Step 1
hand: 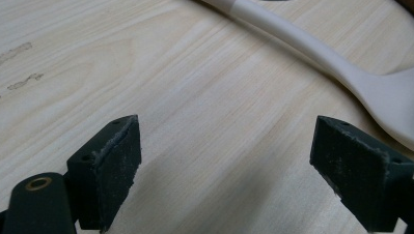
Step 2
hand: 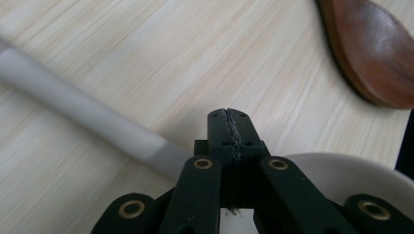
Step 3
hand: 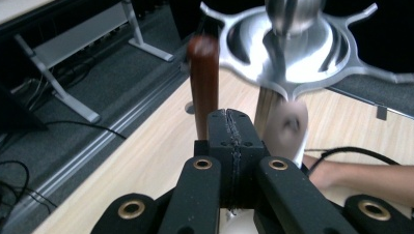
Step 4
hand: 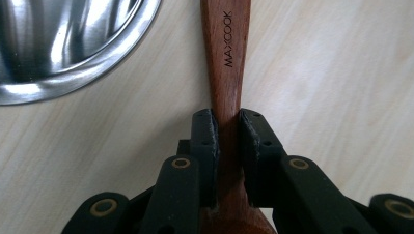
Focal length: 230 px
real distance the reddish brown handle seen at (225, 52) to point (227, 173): 0.050 metres
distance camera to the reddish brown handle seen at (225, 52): 0.091 metres
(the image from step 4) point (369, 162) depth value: 0.129 metres
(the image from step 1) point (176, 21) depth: 0.167 metres
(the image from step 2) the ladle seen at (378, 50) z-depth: 0.165 metres
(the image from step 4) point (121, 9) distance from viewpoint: 0.107 metres
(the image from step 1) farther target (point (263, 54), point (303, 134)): point (263, 54)
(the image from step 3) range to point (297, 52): 0.139 metres
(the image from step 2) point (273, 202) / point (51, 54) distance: 0.121 metres
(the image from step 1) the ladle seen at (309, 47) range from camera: 0.151 metres
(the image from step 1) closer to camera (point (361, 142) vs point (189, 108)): point (361, 142)
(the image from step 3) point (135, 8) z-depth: 2.255 metres
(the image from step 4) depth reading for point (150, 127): 0.112 metres
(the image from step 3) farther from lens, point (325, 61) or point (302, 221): point (325, 61)
